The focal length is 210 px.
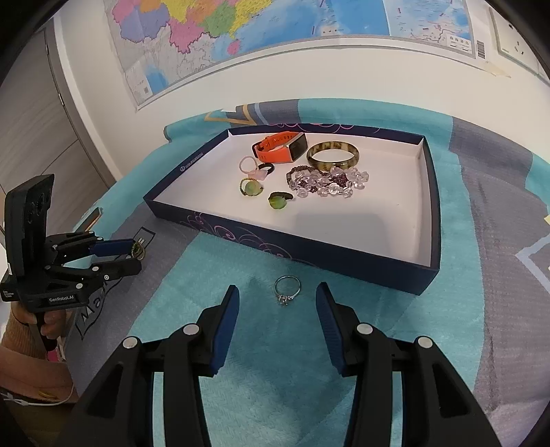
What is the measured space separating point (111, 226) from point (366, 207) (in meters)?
0.36

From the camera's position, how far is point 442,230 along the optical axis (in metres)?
0.14

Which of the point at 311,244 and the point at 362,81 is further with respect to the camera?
the point at 362,81

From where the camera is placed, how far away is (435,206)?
0.395 feet

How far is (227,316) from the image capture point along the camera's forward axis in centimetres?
9.3

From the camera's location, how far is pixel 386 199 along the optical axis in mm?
169

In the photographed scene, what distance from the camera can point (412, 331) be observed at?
3.83 inches

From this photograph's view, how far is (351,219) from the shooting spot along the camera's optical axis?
0.536 feet

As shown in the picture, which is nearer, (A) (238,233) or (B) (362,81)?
(A) (238,233)

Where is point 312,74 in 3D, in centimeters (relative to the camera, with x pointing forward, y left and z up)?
(26.6, -5.9, 26.8)

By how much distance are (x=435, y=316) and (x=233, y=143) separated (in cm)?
34.5

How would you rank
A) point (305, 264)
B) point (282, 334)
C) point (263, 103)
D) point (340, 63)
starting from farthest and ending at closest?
point (263, 103)
point (340, 63)
point (305, 264)
point (282, 334)

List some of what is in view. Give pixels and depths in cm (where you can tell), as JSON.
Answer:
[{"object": "orange-strapped smartwatch", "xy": [280, 149]}, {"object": "teal-and-grey blanket", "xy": [241, 395], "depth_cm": 9.7}, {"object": "thin silver ring", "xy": [287, 292]}, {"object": "shallow navy cardboard tray", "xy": [426, 220], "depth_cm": 13.5}, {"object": "mottled amber bangle", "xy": [332, 155]}, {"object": "clear-and-purple bead bracelet", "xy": [327, 181]}]

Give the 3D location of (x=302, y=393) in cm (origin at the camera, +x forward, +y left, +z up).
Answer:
(9.2, -1.4, -8.5)

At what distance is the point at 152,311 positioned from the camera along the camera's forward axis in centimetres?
14.9

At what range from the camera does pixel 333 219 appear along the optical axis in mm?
169

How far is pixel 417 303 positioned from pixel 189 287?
0.551 ft

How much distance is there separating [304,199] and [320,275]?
0.08 meters
